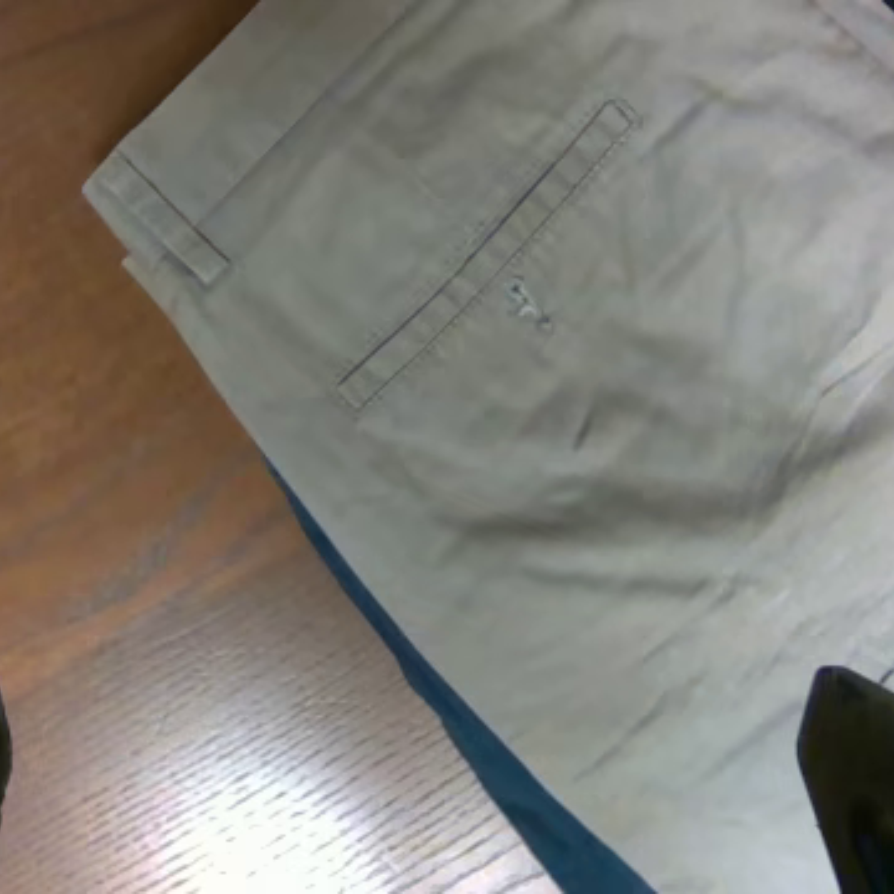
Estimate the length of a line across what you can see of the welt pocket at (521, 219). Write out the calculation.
Actual span ≈ 13.7 cm
Edges: (347, 402), (629, 108)
Span in the image = sqrt((629 - 347)^2 + (402 - 108)^2) = 407 px
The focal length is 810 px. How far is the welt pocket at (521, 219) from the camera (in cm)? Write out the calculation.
Depth = focal length * actual span / span in the image = 810 * 13.7 / 407 = 27.3 cm
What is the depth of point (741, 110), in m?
0.27
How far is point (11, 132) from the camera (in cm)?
27.9
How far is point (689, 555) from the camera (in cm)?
28.6
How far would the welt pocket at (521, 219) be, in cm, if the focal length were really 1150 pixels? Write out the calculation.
Depth = focal length * actual span / span in the image = 1150 * 13.7 / 407 = 38.7 cm
